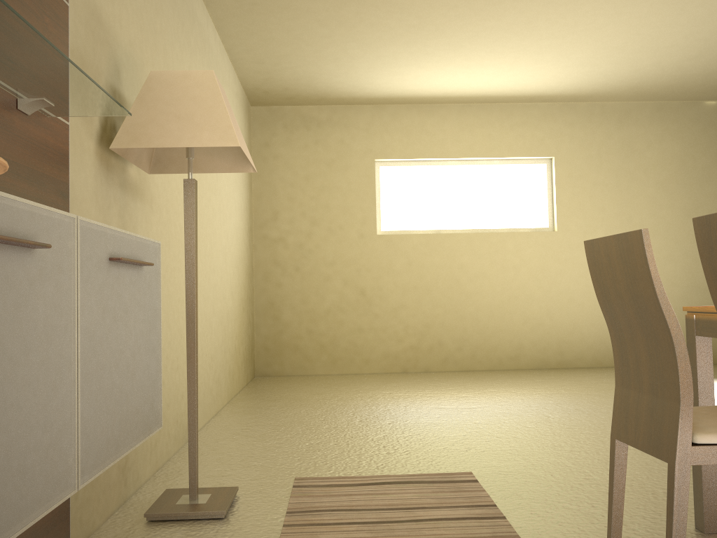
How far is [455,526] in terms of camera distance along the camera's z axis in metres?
2.27

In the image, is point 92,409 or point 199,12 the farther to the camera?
point 199,12

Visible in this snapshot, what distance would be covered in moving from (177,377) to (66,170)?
177 centimetres

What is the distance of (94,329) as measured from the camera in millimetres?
1372

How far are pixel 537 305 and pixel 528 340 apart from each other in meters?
0.39

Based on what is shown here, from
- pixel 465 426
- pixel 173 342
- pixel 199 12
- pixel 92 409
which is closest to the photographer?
pixel 92 409

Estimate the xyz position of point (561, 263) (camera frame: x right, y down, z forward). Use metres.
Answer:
(2.28, -0.06, 6.95)

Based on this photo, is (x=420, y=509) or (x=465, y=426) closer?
(x=420, y=509)

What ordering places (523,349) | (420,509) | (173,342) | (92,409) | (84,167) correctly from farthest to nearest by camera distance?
(523,349) > (173,342) > (420,509) > (84,167) > (92,409)

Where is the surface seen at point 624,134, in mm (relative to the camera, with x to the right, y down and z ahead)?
(3020, -1520, 7039)

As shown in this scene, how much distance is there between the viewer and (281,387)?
594cm

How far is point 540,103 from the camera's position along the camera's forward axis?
702cm

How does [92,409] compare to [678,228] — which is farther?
[678,228]

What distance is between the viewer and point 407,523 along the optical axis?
232cm

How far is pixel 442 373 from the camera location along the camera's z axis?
6.72 metres

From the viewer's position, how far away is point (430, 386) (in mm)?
5808

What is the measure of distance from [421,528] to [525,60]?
4.69 metres

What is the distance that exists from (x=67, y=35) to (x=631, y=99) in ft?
21.2

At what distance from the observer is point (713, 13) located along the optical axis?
485 centimetres

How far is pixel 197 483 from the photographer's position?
256 centimetres

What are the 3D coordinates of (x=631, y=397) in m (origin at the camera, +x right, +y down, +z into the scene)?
(0.83, 0.39, 1.88)

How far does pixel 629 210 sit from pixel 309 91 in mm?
3803

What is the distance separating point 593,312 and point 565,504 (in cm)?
481
